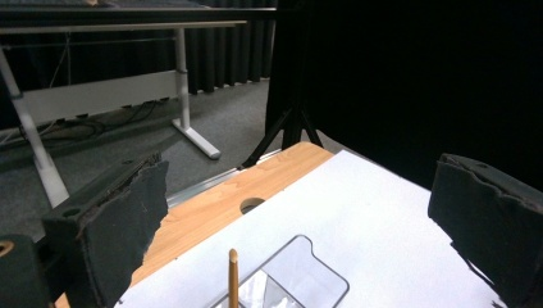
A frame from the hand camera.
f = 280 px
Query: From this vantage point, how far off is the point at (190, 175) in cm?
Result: 145.1
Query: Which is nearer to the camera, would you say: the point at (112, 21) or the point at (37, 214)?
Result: point at (112, 21)
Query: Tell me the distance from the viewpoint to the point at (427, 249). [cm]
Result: 39.4
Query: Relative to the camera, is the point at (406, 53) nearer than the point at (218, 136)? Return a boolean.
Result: True
